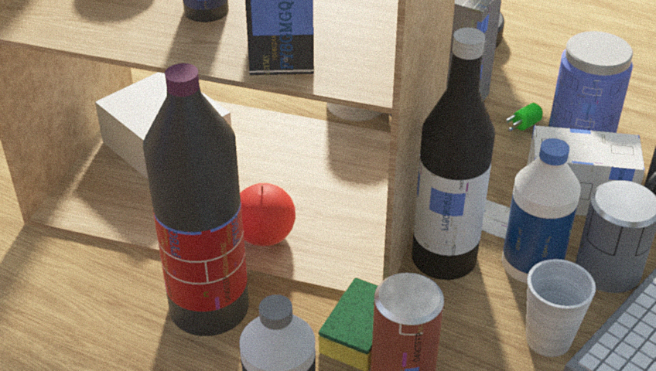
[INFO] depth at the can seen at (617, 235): 1.02 metres
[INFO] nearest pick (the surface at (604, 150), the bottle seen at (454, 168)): the bottle seen at (454, 168)
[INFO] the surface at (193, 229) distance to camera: 0.93 metres
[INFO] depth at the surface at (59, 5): 1.03 metres
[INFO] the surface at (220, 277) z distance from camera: 0.98 metres
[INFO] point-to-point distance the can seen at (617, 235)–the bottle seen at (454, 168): 0.19 metres
